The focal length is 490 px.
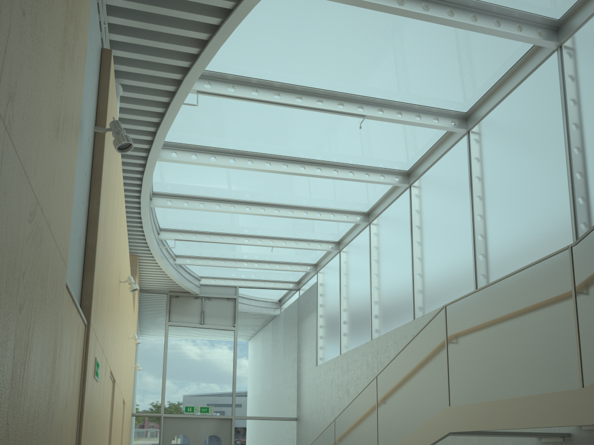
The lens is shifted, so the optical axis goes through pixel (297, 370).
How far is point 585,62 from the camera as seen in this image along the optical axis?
5.35 meters

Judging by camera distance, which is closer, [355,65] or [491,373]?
[491,373]

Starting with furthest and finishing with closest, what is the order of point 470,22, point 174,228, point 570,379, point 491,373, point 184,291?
point 184,291
point 174,228
point 470,22
point 491,373
point 570,379

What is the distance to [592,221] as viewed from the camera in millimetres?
5151

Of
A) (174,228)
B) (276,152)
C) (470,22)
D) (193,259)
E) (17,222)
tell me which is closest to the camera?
(17,222)

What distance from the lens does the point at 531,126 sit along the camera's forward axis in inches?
240

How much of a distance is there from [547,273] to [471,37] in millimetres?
3879

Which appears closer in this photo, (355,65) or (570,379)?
(570,379)

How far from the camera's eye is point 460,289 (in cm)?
731

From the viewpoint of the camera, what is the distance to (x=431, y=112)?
7155 mm

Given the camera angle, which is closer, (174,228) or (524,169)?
(524,169)

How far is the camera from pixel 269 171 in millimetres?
8176

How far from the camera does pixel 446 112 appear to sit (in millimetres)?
7189

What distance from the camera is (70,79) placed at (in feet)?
6.88

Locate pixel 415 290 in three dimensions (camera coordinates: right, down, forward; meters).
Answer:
(2.05, -1.38, 8.57)

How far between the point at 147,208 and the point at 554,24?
6.45 metres

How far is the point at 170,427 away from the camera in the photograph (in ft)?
45.0

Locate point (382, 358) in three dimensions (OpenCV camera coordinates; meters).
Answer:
(1.66, -0.21, 9.55)

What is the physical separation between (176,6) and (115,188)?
1828 millimetres

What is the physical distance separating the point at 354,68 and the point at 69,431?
572 centimetres

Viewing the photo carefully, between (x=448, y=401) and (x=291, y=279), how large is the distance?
1095 centimetres

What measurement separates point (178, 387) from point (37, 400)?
1231 centimetres

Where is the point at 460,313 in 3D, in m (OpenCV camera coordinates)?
(1.54, -0.53, 4.62)
